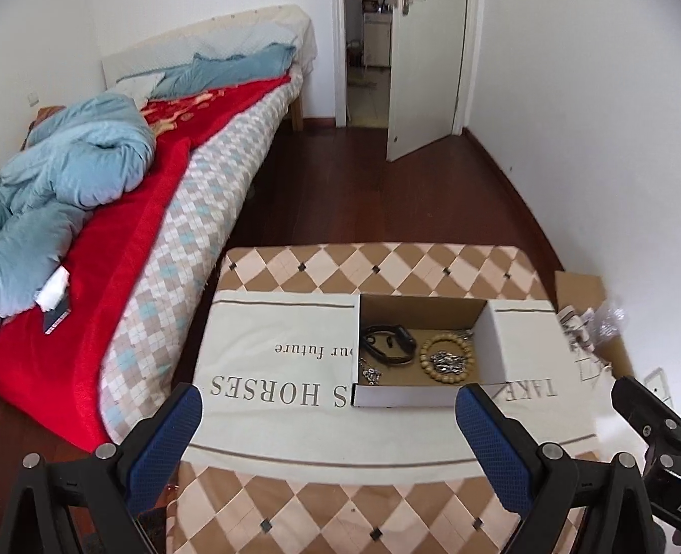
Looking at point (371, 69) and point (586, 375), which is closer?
point (586, 375)

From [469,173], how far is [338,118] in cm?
99.8

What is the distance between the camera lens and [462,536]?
0.769 ft

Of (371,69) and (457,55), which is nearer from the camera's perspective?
(457,55)

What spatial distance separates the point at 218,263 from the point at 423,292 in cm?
46.3

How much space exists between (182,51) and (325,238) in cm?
168.9

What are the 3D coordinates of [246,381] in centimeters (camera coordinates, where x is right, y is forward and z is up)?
(-12.1, 37.0, -13.4)

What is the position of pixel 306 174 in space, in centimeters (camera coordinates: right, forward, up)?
(-17.9, 158.5, 54.9)

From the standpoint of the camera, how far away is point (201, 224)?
1.923ft

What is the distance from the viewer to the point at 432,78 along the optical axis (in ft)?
4.983

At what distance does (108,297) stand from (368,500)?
0.468m

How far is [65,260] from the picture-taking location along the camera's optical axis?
45.8 centimetres

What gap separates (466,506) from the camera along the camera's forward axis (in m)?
0.260

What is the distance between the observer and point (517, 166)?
1.366 m

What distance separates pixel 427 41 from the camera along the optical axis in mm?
1286

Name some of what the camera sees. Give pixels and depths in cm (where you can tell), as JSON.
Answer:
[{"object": "open cardboard box", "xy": [405, 396], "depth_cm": 31.9}, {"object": "black band", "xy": [388, 344]}, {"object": "bead bracelet", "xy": [447, 358]}]

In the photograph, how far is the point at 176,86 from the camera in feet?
4.571

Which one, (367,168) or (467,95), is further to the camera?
(467,95)
